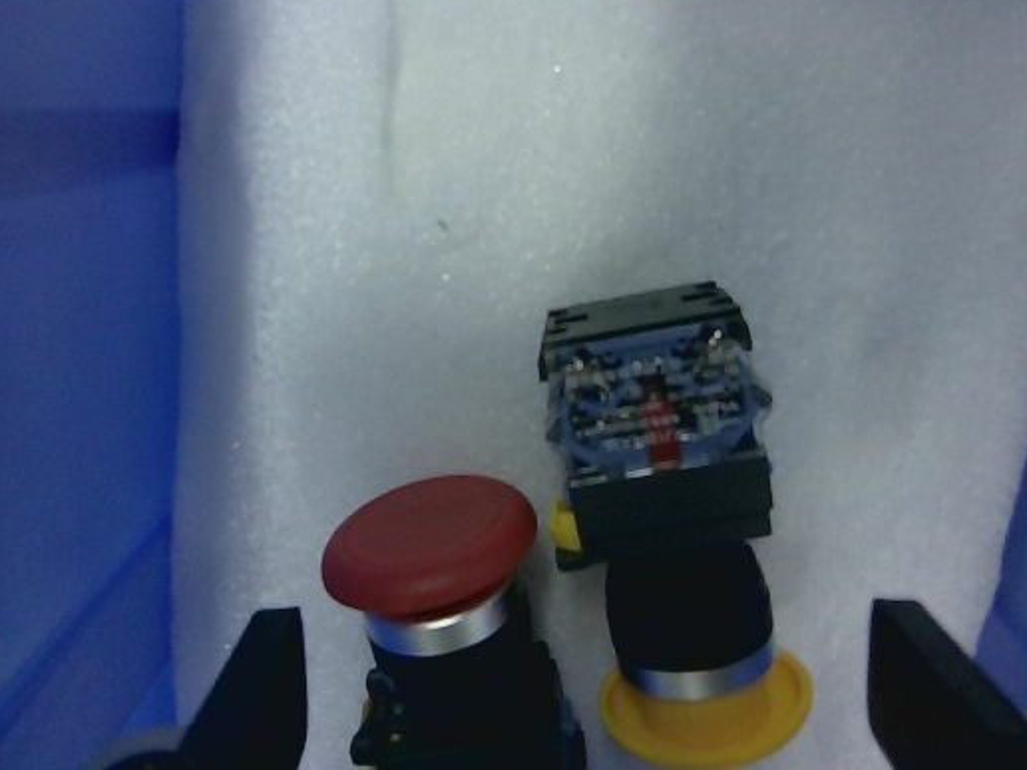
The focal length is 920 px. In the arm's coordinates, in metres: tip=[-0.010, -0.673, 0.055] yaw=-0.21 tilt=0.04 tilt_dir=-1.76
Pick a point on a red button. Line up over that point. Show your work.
Red button: at (432, 546)
Going straight down, the gripper lands at: (563, 518)
Gap right in the image ~ -0.026 m
Gap up in the image ~ 0.007 m, ignoring height (the point only appears below the landing spot because of the viewpoint)
Image right, in the arm's axes = (cos(yaw), sin(yaw)) = (cos(-0.21), sin(-0.21)) = (0.978, -0.208)
Image up, in the arm's axes = (-sin(yaw), cos(yaw)) = (0.208, 0.978)
Move = gap right * image right + gap up * image up = -0.026 * (0.978, -0.208) + 0.007 * (0.208, 0.978) = (-0.024, 0.012) m
Target = tip + move = (-0.010, -0.673) + (-0.024, 0.012) = (-0.034, -0.661) m
Distance to move = sqrt((-0.024)**2 + 0.012**2) = 0.027 m
Lined up to begin with (within 0.02 m)? 0.027 >= 0.02, so no
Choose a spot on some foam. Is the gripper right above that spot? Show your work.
Foam: at (504, 84)
Going straight down, the gripper lands at: (563, 518)
Gap right in the image ~ -0.011 m
Gap up in the image ~ 0.096 m
Image right, in the arm's axes = (cos(yaw), sin(yaw)) = (cos(-0.21), sin(-0.21)) = (0.978, -0.208)
Image up, in the arm's axes = (-sin(yaw), cos(yaw)) = (0.208, 0.978)
Move = gap right * image right + gap up * image up = -0.011 * (0.978, -0.208) + 0.096 * (0.208, 0.978) = (0.009, 0.096) m
Target = tip + move = (-0.010, -0.673) + (0.009, 0.096) = (-0.001, -0.577) m
Distance to move = sqrt(0.009**2 + 0.096**2) = 0.096 m
Lined up (within 0.02 m)? 0.096 >= 0.02, so no
